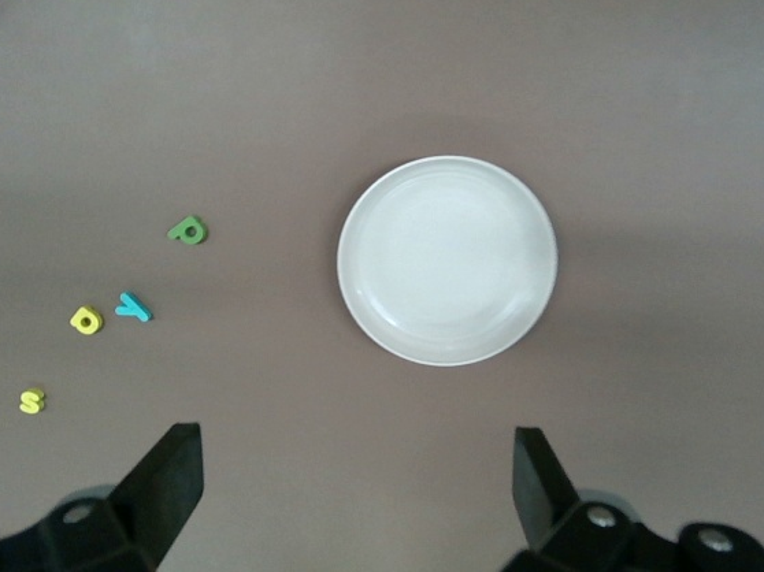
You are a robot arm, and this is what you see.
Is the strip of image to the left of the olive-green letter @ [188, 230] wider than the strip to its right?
no
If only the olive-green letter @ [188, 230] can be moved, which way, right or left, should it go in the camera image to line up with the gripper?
right
